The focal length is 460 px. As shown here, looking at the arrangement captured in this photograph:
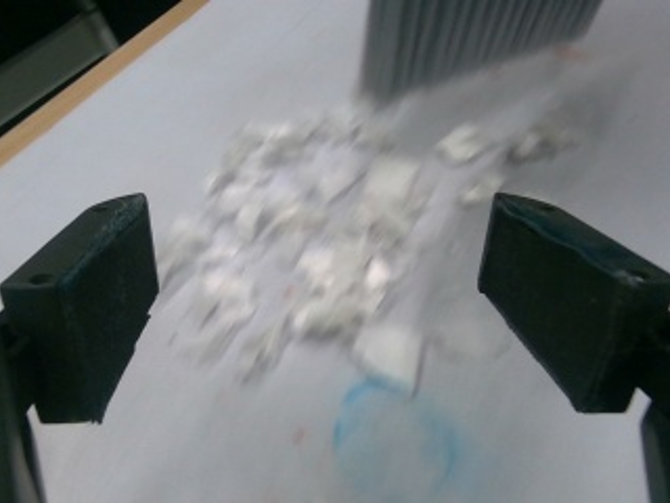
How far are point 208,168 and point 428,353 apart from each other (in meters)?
0.20

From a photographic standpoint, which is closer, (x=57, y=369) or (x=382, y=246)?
(x=57, y=369)

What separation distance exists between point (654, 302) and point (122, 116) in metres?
0.41

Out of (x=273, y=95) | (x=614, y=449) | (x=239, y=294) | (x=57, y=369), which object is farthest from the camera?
(x=273, y=95)

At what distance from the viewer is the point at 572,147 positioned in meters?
0.26

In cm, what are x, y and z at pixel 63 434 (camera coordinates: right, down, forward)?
(-12.7, 8.6, 20.0)

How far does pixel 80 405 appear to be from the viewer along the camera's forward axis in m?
0.07

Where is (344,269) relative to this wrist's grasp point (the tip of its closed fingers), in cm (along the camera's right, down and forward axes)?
(0.9, 1.3, 12.1)

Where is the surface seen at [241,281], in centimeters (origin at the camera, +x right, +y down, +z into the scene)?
(-5.0, 1.6, 23.9)

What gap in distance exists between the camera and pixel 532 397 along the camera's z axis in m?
0.18

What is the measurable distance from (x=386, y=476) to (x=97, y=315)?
13.3 centimetres

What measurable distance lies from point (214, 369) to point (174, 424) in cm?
2.9

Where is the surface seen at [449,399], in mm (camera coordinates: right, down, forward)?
(45, 58, 184)

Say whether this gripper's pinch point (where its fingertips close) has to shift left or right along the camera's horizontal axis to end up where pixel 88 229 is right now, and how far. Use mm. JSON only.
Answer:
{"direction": "left", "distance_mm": 42}

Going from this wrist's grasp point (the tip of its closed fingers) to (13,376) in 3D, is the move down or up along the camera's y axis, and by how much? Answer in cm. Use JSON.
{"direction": "down", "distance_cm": 2.3}

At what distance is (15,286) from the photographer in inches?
2.54

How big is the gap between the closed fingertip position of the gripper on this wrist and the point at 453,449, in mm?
112

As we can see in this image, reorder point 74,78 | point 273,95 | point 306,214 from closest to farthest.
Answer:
1. point 306,214
2. point 273,95
3. point 74,78

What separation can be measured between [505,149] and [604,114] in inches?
2.35

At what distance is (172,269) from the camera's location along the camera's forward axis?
0.836ft

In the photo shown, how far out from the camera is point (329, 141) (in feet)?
0.99

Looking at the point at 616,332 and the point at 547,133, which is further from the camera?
the point at 547,133

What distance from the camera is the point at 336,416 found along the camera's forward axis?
0.19 metres

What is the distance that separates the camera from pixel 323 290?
0.22 metres

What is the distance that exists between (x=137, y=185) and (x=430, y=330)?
0.745 ft

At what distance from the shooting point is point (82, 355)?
0.07 m

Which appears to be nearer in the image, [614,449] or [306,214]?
[614,449]
